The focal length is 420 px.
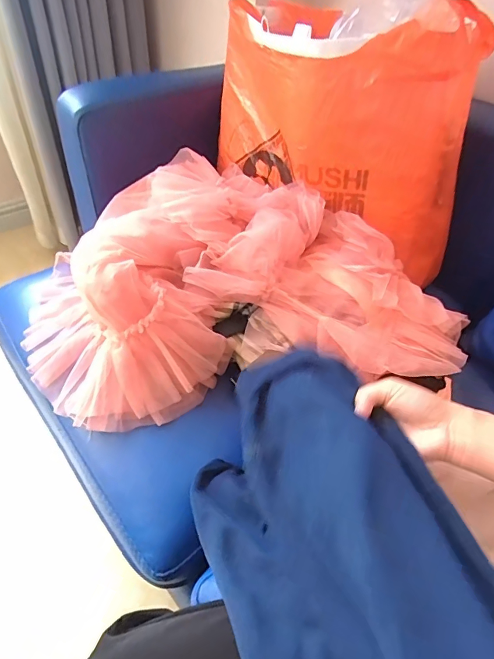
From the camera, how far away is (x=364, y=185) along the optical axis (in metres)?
0.550

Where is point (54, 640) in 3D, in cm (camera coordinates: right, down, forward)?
(-31.3, 50.5, 67.6)

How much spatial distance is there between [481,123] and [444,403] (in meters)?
0.551

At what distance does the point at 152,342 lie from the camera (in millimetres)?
477

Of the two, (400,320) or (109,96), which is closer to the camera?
(400,320)

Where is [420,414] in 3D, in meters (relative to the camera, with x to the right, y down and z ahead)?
(0.162, 0.079, 0.387)

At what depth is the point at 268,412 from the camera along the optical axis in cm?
40.7

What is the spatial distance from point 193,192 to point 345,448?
1.269 feet

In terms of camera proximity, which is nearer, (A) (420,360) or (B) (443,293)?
(A) (420,360)

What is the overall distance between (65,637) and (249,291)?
25.55 inches

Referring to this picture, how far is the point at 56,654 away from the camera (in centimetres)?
66.2

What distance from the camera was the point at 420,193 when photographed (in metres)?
0.556

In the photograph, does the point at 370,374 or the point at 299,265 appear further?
the point at 299,265

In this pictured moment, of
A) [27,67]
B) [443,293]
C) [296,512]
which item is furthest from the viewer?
[27,67]

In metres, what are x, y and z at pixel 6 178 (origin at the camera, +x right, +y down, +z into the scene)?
(-0.857, -0.536, 1.479)

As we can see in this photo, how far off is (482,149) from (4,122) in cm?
111.8

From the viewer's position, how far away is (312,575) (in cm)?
31.6

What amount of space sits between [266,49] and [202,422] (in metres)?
0.470

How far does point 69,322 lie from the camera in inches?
21.33

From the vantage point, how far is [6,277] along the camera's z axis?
4.034 feet

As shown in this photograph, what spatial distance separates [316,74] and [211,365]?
0.361 metres

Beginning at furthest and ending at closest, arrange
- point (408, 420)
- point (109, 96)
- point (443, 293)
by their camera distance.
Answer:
1. point (443, 293)
2. point (109, 96)
3. point (408, 420)

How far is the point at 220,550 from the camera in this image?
0.356m
